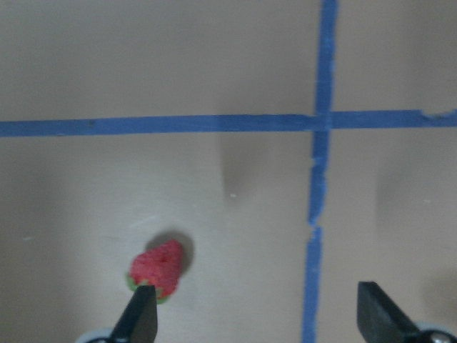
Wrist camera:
Q1. The strawberry seen at [156, 267], relative to the gripper: left side or right side?
A1. Left, that's it.

Q2. What is the depth gap between the gripper fingertips and the strawberry seen at [156, 267], along the approach direction only?
A2. 3.0 centimetres more.

